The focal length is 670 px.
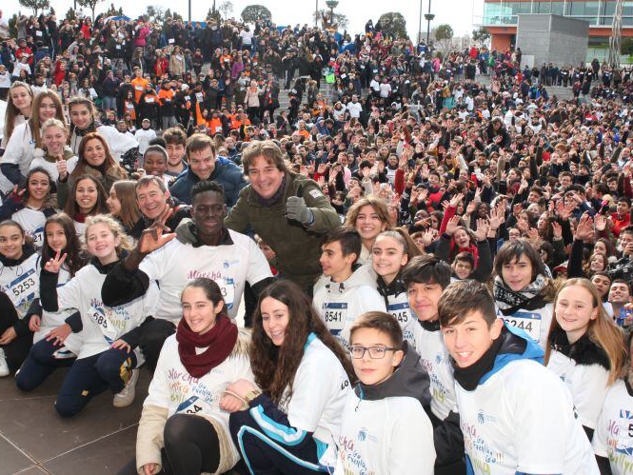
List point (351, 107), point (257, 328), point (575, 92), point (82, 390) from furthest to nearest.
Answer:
point (575, 92)
point (351, 107)
point (82, 390)
point (257, 328)

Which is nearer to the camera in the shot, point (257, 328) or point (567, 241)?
point (257, 328)

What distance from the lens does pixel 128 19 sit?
23.4 meters

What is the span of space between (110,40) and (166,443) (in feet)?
64.5

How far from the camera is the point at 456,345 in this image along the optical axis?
259 centimetres

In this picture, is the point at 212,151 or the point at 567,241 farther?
the point at 567,241

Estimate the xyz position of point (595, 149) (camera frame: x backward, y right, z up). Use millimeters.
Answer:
(-15520, 6551, 2057)

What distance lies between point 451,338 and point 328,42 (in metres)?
25.6

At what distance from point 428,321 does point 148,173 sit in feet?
11.9

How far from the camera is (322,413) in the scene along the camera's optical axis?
10.7ft

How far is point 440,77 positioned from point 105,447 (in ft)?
91.0

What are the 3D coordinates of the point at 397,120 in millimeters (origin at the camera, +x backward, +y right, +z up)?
(-18302, 2221, 3205)

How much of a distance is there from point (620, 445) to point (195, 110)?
16909 mm

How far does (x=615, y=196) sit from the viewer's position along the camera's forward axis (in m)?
10.3

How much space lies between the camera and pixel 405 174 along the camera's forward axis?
12.4 m

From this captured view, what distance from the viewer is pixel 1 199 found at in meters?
6.25

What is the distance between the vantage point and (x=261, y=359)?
350 centimetres

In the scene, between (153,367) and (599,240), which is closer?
(153,367)

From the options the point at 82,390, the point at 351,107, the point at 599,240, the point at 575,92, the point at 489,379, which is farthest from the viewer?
the point at 575,92

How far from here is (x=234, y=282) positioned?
4364 mm

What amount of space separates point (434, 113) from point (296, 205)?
19.7 meters

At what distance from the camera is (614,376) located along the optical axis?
10.5 ft

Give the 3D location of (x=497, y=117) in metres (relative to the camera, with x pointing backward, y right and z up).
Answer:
(-18.86, 5.13, 3.40)
